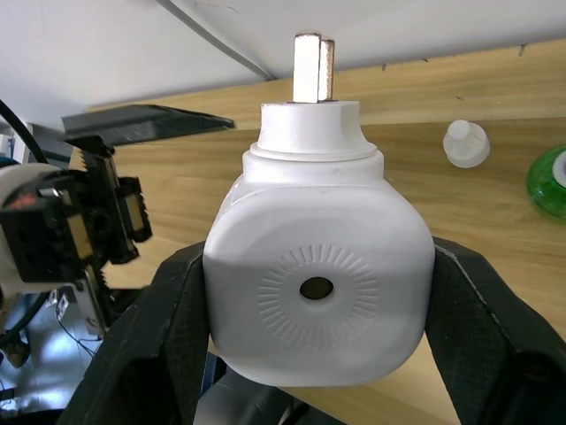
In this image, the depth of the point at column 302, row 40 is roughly 2.9 inches.
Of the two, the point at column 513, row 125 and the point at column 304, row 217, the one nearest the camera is the point at column 304, row 217.
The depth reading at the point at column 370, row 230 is 3.0 inches.
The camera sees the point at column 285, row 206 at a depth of 3.0 inches.
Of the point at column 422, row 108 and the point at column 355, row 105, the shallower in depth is the point at column 355, row 105.
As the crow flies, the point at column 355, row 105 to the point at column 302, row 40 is 0.7 inches.
